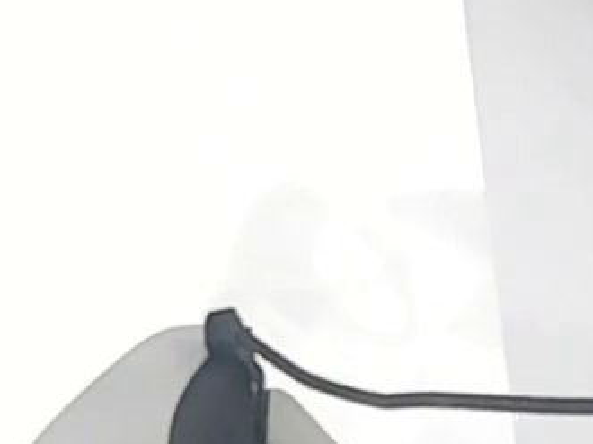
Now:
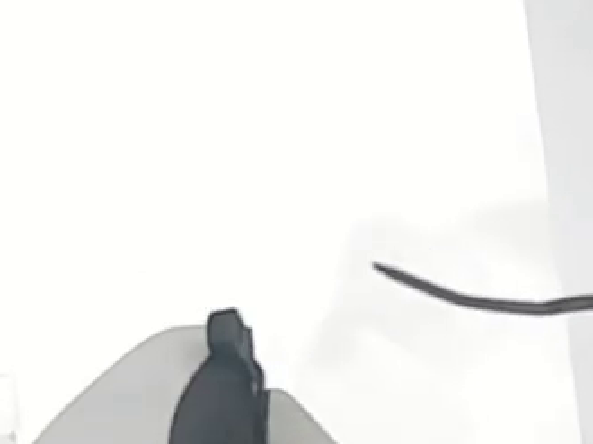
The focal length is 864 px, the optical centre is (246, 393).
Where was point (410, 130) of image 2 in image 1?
[348, 102]
